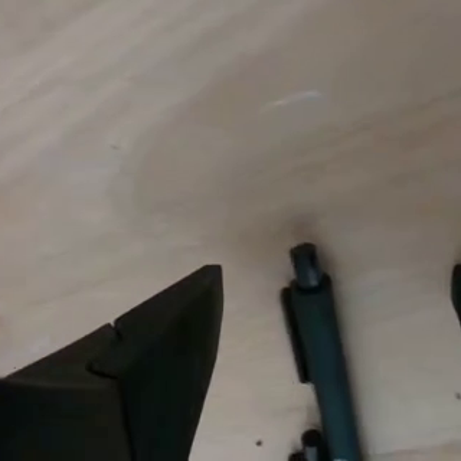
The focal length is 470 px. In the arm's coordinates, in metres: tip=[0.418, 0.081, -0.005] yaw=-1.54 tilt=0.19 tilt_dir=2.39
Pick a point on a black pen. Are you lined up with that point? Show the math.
Black pen: pixel (319, 339)
Spot straight below the gripper: (338, 283)
Offset right in the image ≈ -0.003 m
Offset up in the image ≈ -0.014 m
Image right, in the arm's axes = (cos(yaw), sin(yaw)) = (cos(-1.54), sin(-1.54)) = (0.031, -1.000)
Image up, in the arm's axes = (-sin(yaw), cos(yaw)) = (1.000, 0.031)
Move = offset right × image right + offset up × image up = -0.003 × (0.031, -1.000) + (-0.014) × (1.000, 0.031) = (-0.014, 0.003) m
Target = tip + move = (0.418, 0.081) + (-0.014, 0.003) = (0.404, 0.084) m
Distance to move = √((-0.014)² + 0.003²) = 0.014 m
Lined up (within 0.02 m)? 0.014 < 0.02, so yes
